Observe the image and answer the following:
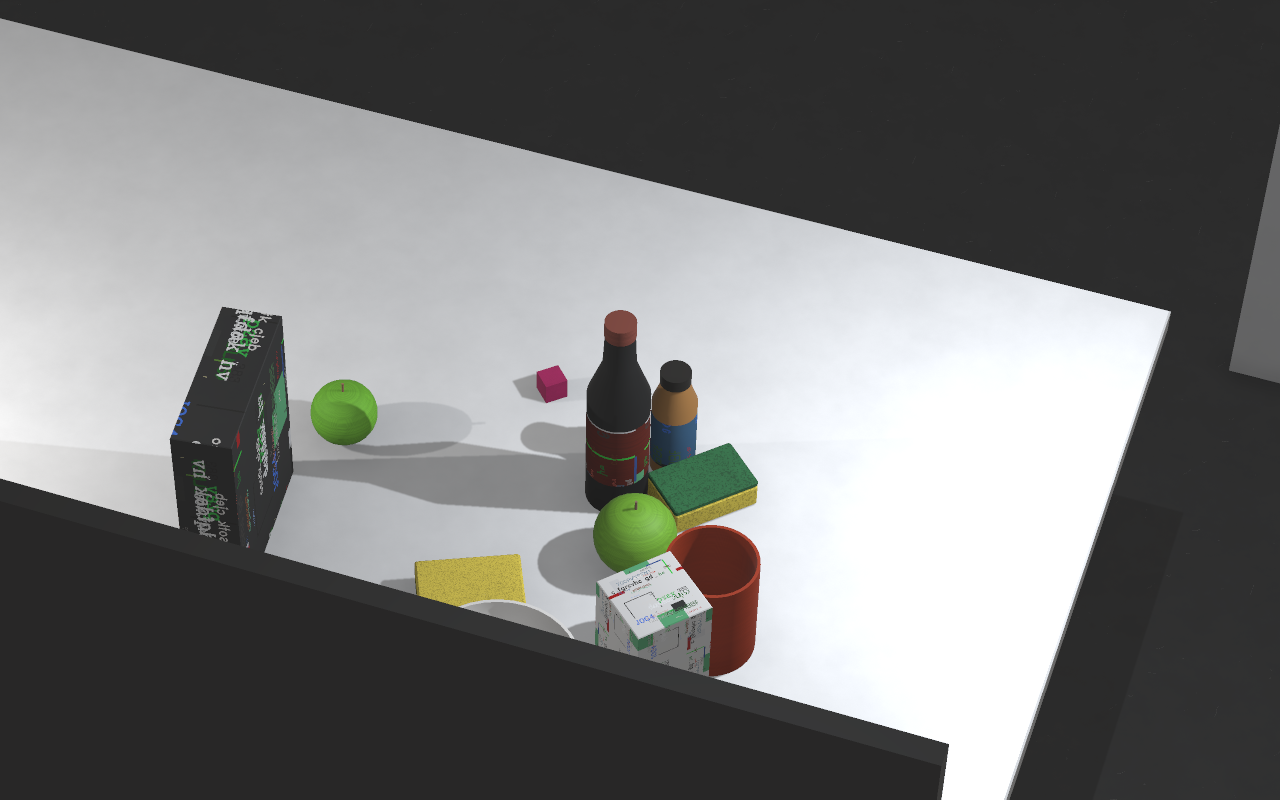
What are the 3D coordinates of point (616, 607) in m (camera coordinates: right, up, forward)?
(-0.020, -0.176, 3.005)

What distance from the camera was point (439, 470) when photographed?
3392 mm

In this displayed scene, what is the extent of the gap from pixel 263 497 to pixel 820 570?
1.720 feet

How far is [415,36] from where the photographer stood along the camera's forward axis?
5.26 metres

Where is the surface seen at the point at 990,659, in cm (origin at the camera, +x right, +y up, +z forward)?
(32.2, -23.8, 324.7)

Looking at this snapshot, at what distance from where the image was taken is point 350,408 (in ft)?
11.06

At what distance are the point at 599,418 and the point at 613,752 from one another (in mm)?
772

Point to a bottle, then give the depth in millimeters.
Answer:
(673, 416), 3327 millimeters

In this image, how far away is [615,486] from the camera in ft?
10.92

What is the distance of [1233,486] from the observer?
184.10 inches

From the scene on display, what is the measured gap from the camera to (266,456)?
326.0 centimetres

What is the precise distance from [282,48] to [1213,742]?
69.93 inches

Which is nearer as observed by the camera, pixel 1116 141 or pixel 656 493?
pixel 656 493

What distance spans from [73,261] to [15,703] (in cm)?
91.4

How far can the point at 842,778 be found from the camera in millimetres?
2467

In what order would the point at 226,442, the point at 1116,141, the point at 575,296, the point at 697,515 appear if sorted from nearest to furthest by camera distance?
the point at 226,442
the point at 697,515
the point at 575,296
the point at 1116,141

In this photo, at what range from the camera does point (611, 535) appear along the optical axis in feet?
10.70

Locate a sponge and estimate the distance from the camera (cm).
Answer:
[704, 486], 334.3 cm

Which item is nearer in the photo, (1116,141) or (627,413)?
(627,413)
